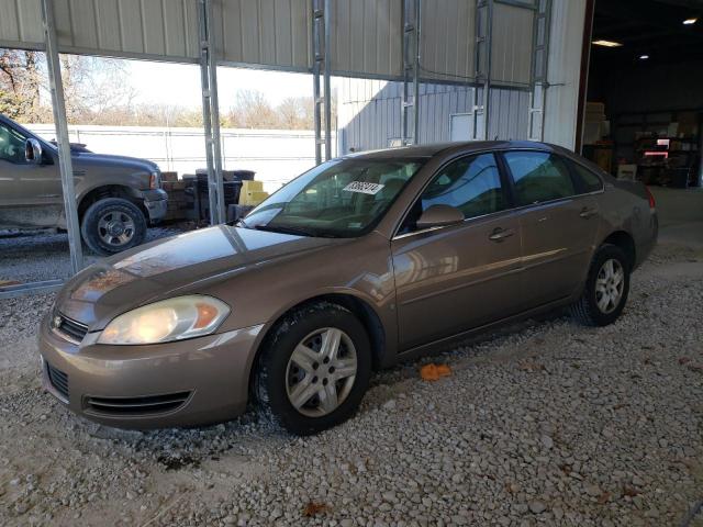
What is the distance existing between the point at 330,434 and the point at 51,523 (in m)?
1.27

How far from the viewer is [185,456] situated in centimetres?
270

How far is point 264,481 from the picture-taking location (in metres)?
2.48

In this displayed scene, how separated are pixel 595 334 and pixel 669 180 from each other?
2328cm

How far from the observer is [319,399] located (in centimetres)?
283

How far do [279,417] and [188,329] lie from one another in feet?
2.04

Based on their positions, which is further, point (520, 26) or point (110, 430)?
point (520, 26)

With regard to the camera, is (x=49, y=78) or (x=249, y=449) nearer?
(x=249, y=449)

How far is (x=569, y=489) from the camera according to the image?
7.86 ft

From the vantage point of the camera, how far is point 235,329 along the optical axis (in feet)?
8.24

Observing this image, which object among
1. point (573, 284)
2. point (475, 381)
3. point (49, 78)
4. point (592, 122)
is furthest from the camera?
point (592, 122)

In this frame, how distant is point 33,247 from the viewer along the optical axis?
28.0 feet

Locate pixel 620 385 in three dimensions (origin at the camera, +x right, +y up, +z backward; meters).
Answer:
(1.64, -0.75, -3.39)

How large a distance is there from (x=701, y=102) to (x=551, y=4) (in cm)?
1916

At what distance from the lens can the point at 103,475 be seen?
2529mm

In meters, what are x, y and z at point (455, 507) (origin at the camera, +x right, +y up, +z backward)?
(0.43, -1.01, -2.29)

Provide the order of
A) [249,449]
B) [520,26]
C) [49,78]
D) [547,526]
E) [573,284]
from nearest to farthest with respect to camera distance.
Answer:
[547,526] → [249,449] → [573,284] → [49,78] → [520,26]

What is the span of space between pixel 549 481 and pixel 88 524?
193 centimetres

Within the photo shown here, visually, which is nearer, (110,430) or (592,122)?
(110,430)

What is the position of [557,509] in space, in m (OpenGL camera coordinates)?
(0.84, -1.00, -2.26)

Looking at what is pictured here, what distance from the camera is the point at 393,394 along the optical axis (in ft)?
10.8

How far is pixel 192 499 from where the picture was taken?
7.75ft

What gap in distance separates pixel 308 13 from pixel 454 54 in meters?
2.74
